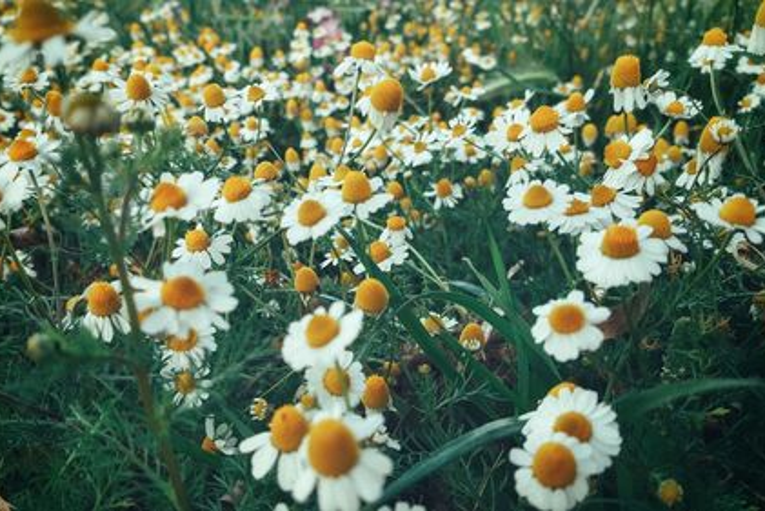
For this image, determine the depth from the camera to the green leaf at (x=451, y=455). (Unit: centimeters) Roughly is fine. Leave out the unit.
19

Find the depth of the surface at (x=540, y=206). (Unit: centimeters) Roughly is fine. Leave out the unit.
24

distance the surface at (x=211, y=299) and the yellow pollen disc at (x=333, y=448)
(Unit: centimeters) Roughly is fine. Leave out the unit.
4

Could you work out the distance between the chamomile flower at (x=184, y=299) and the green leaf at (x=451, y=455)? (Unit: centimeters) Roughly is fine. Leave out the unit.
6

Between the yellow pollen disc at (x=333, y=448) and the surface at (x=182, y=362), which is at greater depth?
surface at (x=182, y=362)

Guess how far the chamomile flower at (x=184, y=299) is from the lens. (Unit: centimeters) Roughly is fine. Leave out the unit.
19

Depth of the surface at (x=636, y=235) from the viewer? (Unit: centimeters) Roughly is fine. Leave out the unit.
21

